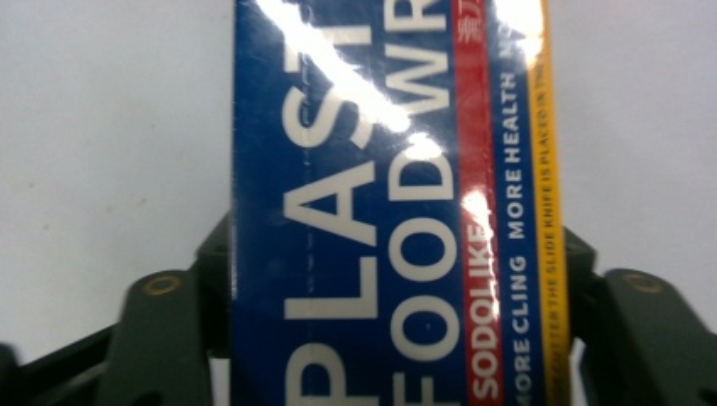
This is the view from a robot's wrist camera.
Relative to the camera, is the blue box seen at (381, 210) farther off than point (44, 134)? No
